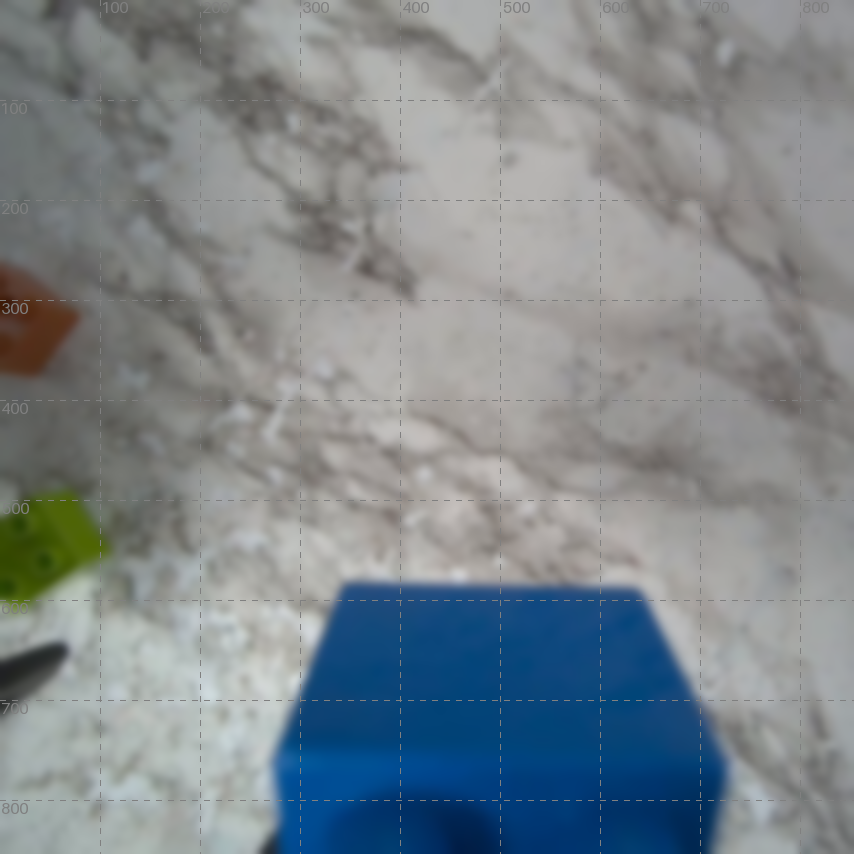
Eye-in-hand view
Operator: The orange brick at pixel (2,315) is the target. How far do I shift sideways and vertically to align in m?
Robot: Left 0.180 meters / up 0.041 meters
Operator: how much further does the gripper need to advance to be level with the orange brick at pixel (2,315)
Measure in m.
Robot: 0.117 meters
